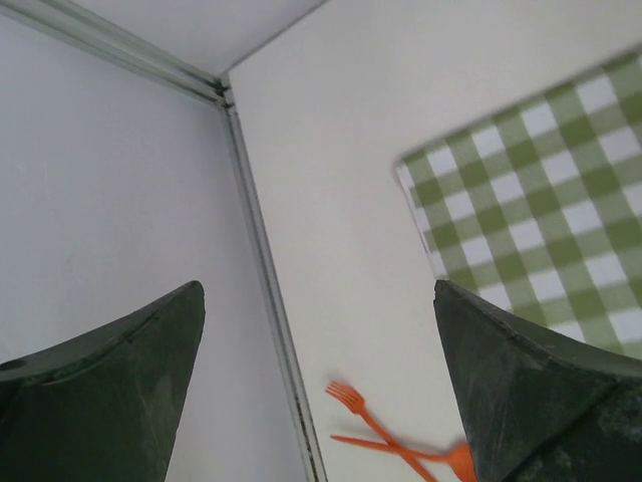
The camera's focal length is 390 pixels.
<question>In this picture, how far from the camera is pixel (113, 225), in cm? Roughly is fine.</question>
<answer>about 41 cm</answer>
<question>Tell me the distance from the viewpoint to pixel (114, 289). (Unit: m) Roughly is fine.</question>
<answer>about 0.39 m</answer>
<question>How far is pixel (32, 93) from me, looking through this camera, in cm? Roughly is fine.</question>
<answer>about 38 cm</answer>
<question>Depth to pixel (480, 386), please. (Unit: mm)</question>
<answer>about 106 mm</answer>
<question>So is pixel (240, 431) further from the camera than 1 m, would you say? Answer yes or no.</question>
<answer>no</answer>
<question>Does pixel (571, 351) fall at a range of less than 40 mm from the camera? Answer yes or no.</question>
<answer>no</answer>
